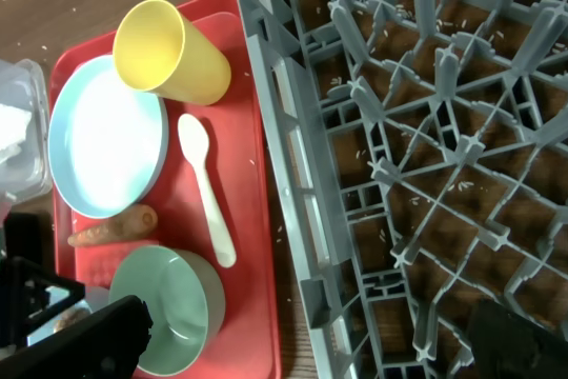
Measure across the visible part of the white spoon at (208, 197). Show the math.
Real size ≈ 15.9 cm
Edges: (188, 114), (226, 267)
Size in the image = √((226 − 188)² + (267 − 114)²) = 158 px
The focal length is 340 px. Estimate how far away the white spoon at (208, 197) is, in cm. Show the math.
Depth = focal length × real size ÷ size in the image = 340 × 15.9 ÷ 158 = 34.2 cm
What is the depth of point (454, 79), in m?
0.215
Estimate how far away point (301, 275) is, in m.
0.203
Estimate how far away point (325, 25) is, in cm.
28.4
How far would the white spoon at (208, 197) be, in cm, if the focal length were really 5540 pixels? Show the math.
Depth = focal length × real size ÷ size in the image = 5540 × 15.9 ÷ 158 = 557.5 cm
